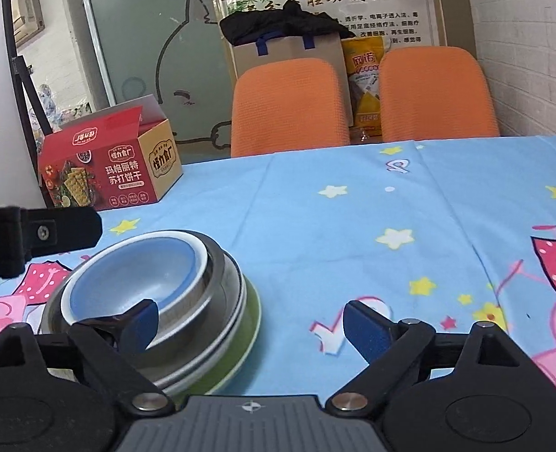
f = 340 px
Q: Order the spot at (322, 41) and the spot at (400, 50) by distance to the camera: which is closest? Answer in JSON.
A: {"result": "spot at (400, 50)"}
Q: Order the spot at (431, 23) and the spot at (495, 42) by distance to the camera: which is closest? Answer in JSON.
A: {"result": "spot at (495, 42)"}
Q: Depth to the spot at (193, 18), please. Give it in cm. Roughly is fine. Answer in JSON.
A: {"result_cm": 133}
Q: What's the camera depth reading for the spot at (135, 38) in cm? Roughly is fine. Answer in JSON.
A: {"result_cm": 141}
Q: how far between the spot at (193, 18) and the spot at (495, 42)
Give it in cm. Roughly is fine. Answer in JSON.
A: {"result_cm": 128}
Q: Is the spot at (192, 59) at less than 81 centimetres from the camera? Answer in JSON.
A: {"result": false}
